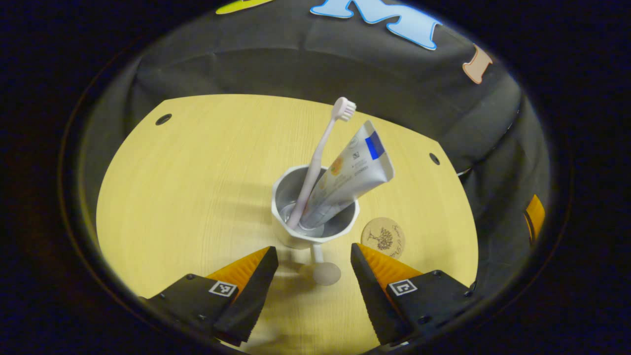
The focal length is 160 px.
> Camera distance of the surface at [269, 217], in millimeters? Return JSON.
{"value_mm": 233}
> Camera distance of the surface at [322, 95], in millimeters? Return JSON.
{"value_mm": 440}
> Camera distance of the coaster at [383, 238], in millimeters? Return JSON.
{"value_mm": 253}
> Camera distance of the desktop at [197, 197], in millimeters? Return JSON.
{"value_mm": 211}
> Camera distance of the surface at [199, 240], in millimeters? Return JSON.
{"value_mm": 177}
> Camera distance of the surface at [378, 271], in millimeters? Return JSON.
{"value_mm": 91}
